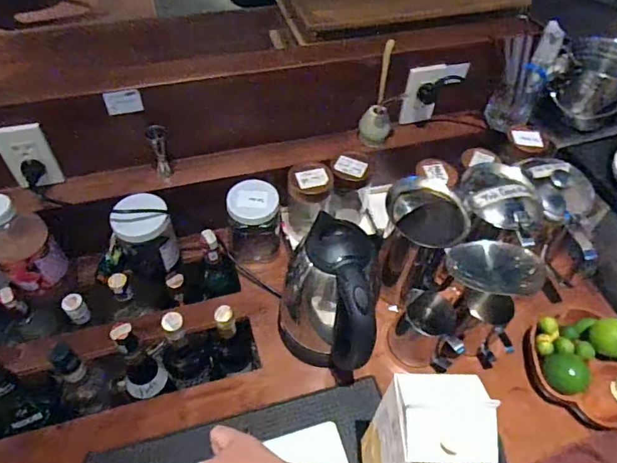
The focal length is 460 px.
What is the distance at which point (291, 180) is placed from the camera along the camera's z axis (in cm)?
77.5

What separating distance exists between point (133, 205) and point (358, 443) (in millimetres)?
501

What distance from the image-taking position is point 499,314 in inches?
28.12

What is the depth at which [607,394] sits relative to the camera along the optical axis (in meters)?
0.717

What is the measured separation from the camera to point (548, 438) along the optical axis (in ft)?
2.261

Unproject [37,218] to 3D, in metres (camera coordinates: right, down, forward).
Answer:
(-0.429, -0.020, 0.718)

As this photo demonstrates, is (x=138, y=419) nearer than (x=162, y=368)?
Yes

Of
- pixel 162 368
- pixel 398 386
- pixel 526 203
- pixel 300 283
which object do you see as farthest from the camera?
pixel 162 368

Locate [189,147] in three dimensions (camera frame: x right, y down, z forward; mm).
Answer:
(-214, -152, 820)

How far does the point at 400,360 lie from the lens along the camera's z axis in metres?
0.763

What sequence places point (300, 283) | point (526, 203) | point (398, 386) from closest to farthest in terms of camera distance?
point (398, 386)
point (300, 283)
point (526, 203)

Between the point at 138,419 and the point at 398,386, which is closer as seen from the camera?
the point at 398,386

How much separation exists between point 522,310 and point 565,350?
11.3cm

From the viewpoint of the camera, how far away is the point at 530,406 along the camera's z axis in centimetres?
71.6

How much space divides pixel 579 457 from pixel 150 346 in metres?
0.679

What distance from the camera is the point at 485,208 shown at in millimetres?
694

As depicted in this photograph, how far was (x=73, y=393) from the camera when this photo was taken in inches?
29.03

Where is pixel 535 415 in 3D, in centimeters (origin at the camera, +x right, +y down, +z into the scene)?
(34.6, 28.0, 70.9)

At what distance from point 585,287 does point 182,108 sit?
0.797 metres

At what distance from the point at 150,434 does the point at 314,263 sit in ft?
1.153

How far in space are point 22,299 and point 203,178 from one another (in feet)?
1.181

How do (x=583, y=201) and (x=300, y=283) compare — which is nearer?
(x=300, y=283)

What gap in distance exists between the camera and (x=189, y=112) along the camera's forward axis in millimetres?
795
